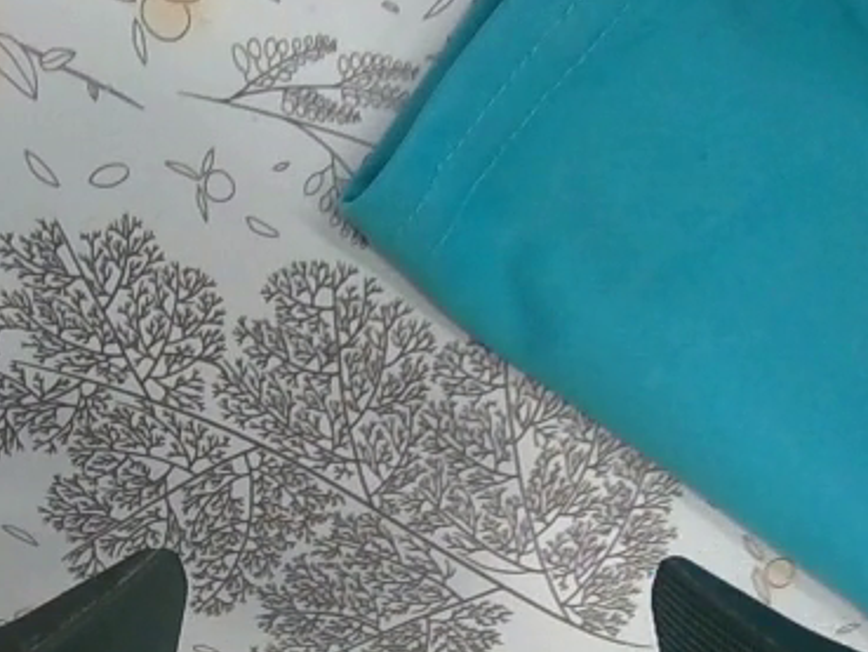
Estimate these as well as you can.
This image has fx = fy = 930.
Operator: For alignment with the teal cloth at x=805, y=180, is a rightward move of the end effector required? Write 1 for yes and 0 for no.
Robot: 1
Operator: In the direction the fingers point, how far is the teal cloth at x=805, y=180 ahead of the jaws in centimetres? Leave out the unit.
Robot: 7.9
